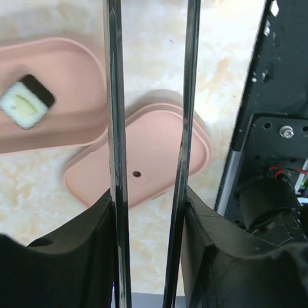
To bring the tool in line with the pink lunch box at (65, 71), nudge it left.
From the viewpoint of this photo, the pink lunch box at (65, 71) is 277 millimeters away.
